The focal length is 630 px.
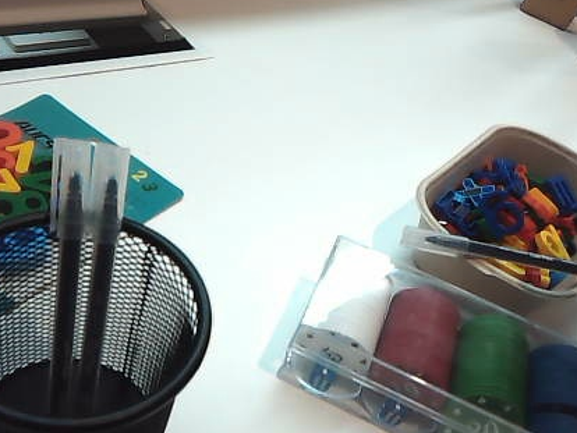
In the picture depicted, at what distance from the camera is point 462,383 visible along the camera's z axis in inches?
12.44

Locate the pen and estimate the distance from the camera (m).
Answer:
(516,258), 0.364 m

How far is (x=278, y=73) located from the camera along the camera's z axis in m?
0.561

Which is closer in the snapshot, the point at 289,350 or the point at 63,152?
the point at 63,152

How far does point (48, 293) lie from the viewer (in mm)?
256

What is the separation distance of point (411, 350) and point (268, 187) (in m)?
0.170

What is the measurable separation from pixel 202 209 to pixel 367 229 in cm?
11.5

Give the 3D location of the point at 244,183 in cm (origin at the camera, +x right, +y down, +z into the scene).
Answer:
(-3.0, -2.3, 43.4)

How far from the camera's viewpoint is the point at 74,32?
1.695 feet

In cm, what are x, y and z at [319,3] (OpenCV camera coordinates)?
(3.4, -23.3, 69.9)

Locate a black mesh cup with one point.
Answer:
[71,365]

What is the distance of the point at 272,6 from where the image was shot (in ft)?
2.160

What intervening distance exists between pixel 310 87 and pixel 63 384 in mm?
385

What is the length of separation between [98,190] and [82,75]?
0.916 ft

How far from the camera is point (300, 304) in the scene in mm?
367

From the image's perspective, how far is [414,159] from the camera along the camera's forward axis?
51.8cm

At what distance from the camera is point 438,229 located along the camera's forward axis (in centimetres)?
37.6

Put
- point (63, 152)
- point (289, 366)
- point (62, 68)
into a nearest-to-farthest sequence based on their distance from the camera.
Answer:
point (63, 152)
point (289, 366)
point (62, 68)

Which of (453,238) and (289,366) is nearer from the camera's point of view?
(289,366)
